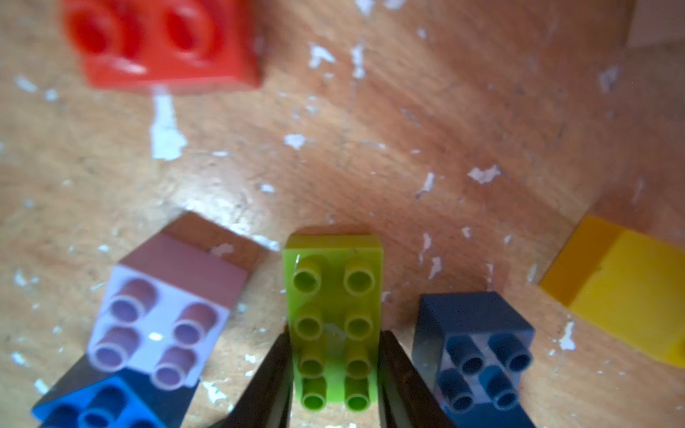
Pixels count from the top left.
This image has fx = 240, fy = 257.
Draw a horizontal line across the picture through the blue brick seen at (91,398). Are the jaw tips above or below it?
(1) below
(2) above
(2)

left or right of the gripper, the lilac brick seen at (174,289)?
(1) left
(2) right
(1)

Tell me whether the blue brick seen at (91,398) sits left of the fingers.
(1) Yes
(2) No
(1)

